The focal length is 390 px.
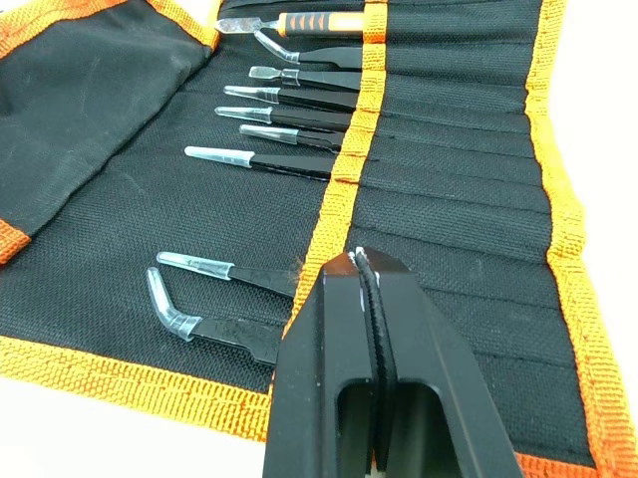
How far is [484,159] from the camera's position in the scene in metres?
0.135

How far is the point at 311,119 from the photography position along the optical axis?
0.154 metres

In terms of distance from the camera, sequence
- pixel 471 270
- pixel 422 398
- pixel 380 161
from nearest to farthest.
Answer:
pixel 422 398 → pixel 471 270 → pixel 380 161

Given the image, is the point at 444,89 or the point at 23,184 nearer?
the point at 23,184

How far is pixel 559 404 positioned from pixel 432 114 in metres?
0.109

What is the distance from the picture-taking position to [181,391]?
0.092 metres

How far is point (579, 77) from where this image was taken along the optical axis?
0.166 meters

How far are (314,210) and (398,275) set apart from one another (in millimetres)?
52

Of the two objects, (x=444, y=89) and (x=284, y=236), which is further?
(x=444, y=89)

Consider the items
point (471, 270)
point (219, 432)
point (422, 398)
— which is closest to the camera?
point (422, 398)

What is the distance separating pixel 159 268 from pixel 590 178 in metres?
0.137

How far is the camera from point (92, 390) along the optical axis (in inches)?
3.68

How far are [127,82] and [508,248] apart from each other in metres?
0.155

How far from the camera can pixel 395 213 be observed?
0.122 meters

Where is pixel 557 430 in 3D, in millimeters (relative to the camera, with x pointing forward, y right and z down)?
(84, 51, 42)

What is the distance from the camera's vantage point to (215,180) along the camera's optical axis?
0.437 ft

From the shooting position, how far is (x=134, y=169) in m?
0.137

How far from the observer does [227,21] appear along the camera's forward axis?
0.627 feet

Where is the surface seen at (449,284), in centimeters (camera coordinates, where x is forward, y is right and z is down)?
(10.8, 3.6, 1.4)

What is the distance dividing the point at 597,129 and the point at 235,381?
0.149 m

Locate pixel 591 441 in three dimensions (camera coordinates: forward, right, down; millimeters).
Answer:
(82, 57, 44)

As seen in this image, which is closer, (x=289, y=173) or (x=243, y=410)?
(x=243, y=410)

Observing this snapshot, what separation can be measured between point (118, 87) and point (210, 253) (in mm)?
89
